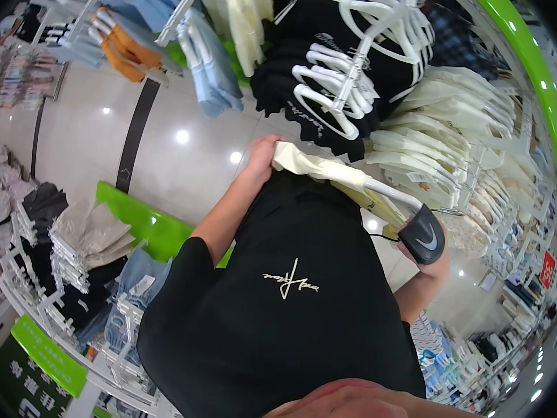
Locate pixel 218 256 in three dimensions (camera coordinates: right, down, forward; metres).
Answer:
(-0.131, 0.103, 0.447)

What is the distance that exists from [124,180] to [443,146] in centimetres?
199.7

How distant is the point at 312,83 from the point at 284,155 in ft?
0.725

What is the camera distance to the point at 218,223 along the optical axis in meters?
0.442

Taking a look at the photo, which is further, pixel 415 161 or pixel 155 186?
pixel 155 186

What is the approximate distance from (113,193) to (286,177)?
1.675 m

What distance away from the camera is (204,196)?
5.219ft

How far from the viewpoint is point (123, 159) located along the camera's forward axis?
1.390 m

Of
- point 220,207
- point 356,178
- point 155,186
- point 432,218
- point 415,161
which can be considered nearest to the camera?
point 432,218

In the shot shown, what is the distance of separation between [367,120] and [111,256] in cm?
111.8

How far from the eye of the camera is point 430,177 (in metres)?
0.574

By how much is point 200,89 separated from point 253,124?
93.6 cm

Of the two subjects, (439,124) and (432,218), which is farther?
(439,124)

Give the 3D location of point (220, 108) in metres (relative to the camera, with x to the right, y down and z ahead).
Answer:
(-0.193, -0.334, 0.641)

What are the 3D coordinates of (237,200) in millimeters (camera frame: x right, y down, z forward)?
(-89, -19, 457)

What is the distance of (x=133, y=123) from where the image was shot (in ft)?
4.299

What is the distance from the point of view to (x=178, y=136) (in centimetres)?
141.7

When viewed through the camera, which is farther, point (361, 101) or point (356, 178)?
point (361, 101)

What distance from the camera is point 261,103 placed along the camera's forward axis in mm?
679

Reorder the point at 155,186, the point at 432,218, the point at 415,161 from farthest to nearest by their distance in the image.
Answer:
the point at 155,186, the point at 415,161, the point at 432,218

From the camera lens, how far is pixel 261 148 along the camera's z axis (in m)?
0.491

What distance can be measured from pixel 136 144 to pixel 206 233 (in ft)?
4.699

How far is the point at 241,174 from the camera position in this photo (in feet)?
1.570
